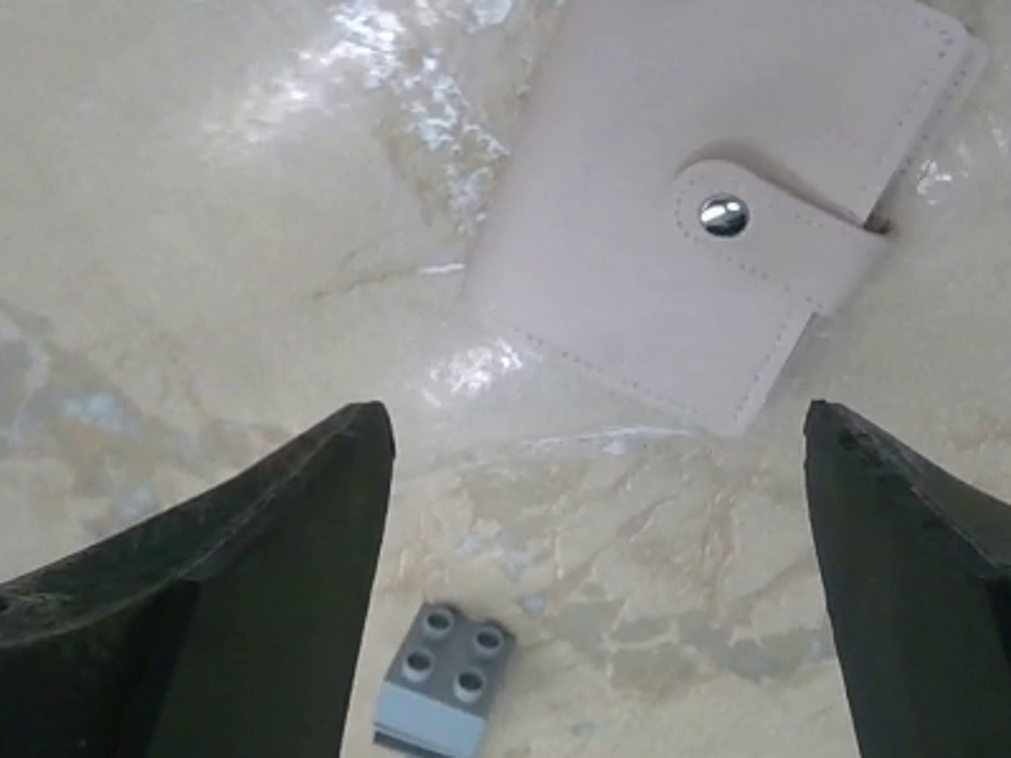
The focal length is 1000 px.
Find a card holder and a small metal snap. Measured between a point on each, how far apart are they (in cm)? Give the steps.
Card holder: pixel (731, 100), depth ≈ 19.3 cm
Small metal snap: pixel (725, 216), depth ≈ 20.2 cm
Gap in the image plane ≈ 2.2 cm
Depth gap = 20.2 - 19.3 = 0.9 cm
Distance = √(gap in the image plane² + depth gap²) = √(2.2² + 0.9²) = 2.4 cm
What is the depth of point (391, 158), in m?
0.238
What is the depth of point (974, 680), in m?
0.084
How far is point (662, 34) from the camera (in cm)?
19.1
